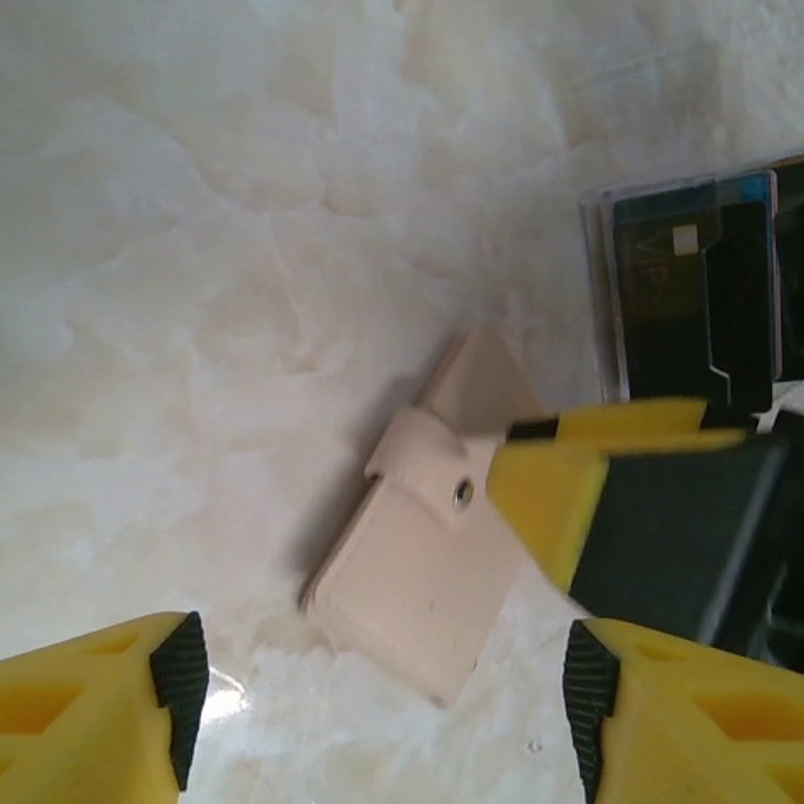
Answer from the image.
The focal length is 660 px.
Q1. Tell me how far into the scene the beige fold-open card holder located at 412,585 sits, measured from the camera.
A1. 7.9 in

